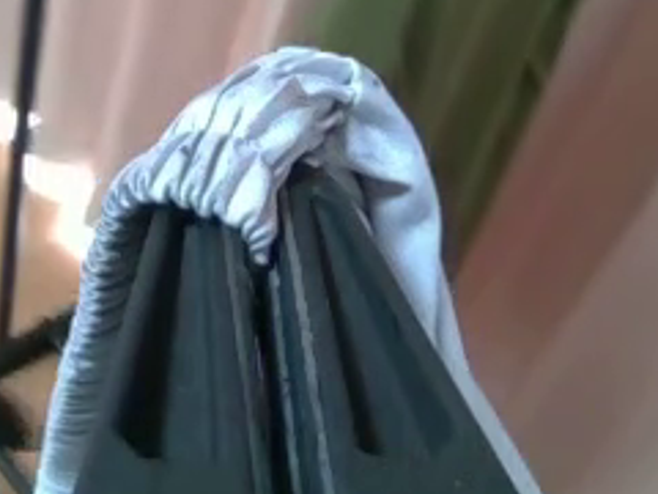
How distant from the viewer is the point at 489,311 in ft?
2.60

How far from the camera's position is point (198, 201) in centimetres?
11.5

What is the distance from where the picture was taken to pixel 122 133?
3.252 feet

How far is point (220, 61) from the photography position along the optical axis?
85.9cm

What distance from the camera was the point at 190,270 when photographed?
108mm

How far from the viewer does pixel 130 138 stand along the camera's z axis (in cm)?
98.5
